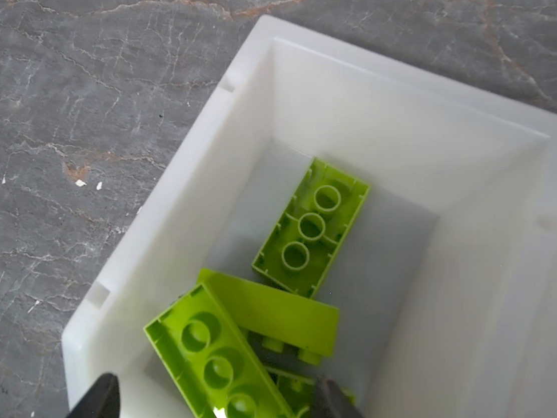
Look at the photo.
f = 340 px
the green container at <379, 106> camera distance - 14.5 cm
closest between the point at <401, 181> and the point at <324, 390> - the point at <324, 390>
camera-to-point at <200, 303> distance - 14.0 cm
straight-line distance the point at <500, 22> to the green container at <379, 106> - 15.3 cm
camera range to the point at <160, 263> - 12.8 cm
